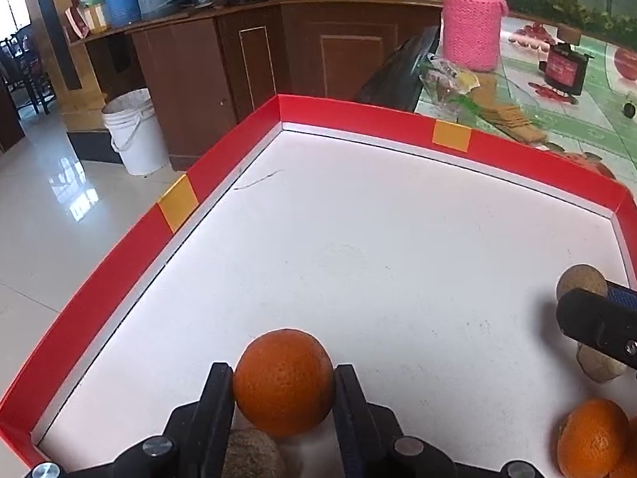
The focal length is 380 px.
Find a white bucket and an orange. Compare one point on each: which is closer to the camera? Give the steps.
White bucket: pixel (129, 118), depth ≈ 154.8 cm
Orange: pixel (284, 375), depth ≈ 9.9 cm
Compare the depths: 9.9 < 154.8
Answer: orange
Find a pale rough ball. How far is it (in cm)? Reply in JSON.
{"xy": [579, 277], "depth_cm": 11.7}
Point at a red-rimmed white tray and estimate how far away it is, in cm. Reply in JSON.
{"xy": [417, 243], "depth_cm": 18.1}
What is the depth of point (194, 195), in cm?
19.5
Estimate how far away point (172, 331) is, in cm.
15.8
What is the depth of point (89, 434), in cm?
12.8
